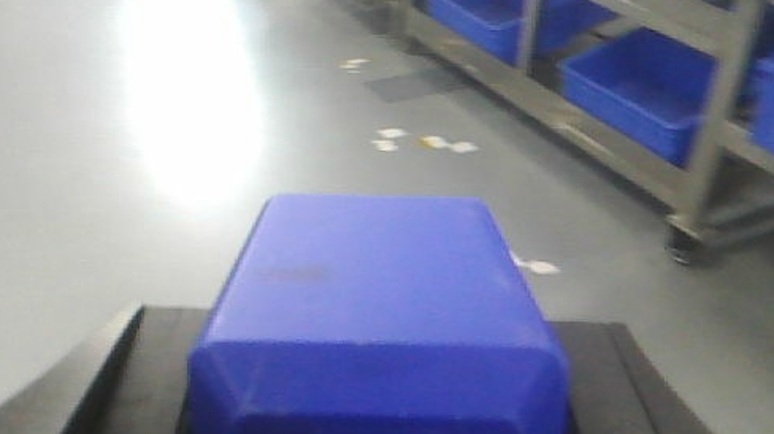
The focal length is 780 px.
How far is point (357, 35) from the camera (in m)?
2.913
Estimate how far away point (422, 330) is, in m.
0.088
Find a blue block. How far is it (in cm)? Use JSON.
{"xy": [378, 365], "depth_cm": 8.3}
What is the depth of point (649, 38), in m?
2.014
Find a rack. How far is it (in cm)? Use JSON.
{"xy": [719, 32], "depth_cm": 148.6}
